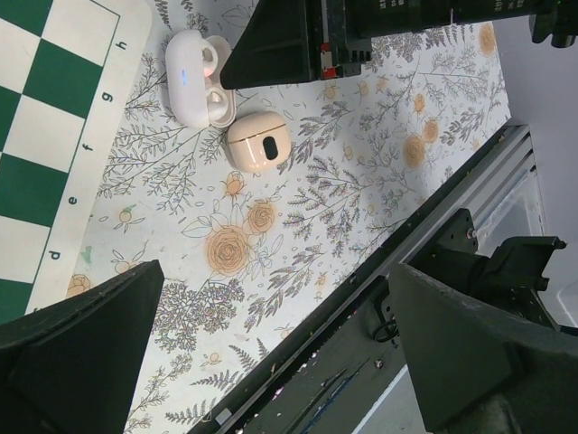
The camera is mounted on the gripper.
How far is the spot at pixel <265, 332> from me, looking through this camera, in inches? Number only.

13.9

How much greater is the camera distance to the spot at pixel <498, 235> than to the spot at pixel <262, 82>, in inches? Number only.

12.9

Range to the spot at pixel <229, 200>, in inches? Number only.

12.7

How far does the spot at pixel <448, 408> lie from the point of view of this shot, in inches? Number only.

3.8

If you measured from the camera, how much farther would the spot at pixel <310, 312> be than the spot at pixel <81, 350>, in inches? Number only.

11.7

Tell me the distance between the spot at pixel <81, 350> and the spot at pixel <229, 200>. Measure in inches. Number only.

9.4

